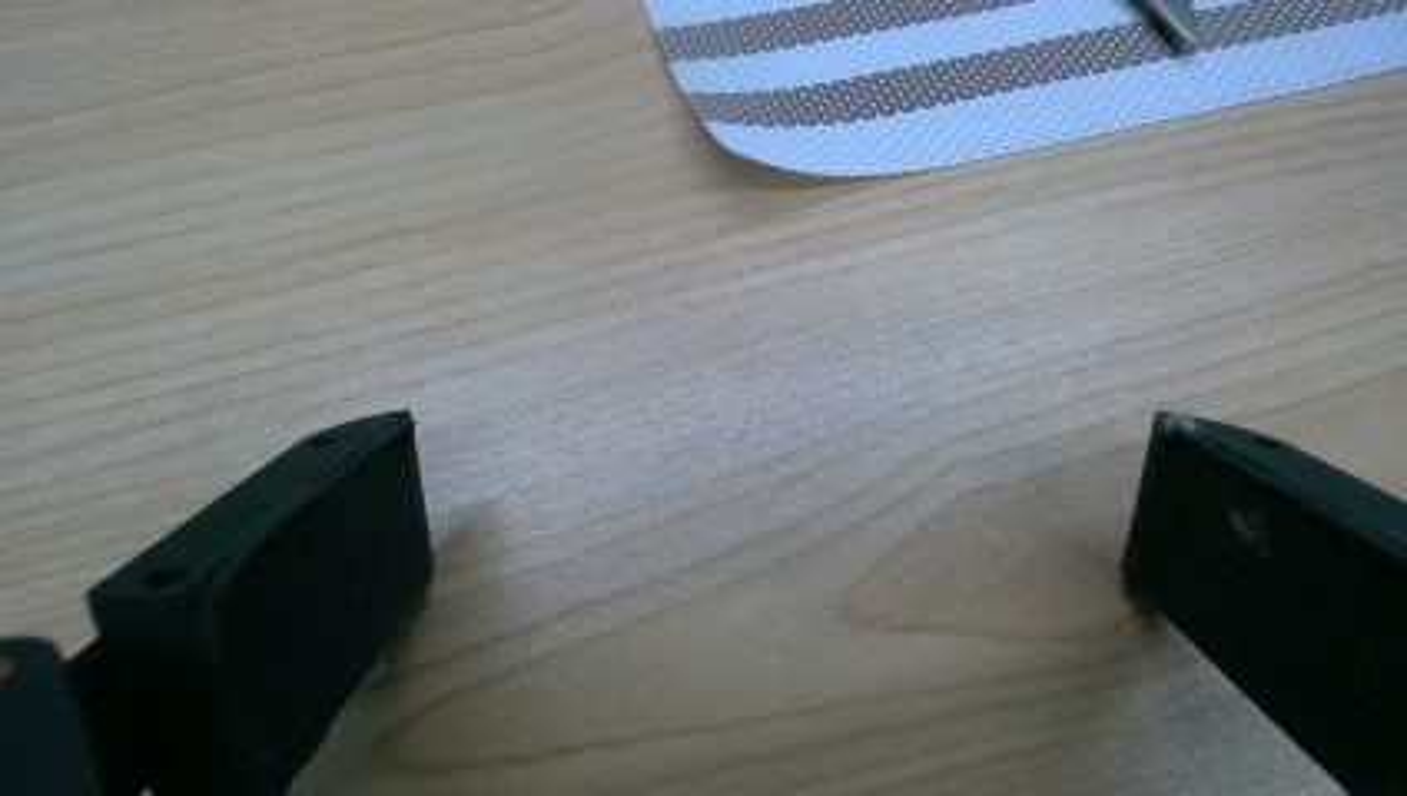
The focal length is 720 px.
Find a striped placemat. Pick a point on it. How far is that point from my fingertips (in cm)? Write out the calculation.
Where the fingertips would meet: pixel (765, 447), depth ~ 11.4 cm
Striped placemat: pixel (837, 87), depth ~ 13.6 cm
Forward = object depth - fingertip depth = 13.6 - 11.4 = 2.2 cm
Right of the fingertips ~ 1.6 cm
Down from the fingertips ~ -6.6 cm
Distance = sqrt(forward**2 + right**2 + down**2) = sqrt(2.2**2 + 1.6**2 + (-6.6)**2) = 7.1 cm
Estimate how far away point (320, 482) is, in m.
0.07
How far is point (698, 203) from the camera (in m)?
0.12
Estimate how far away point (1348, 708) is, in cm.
6.1
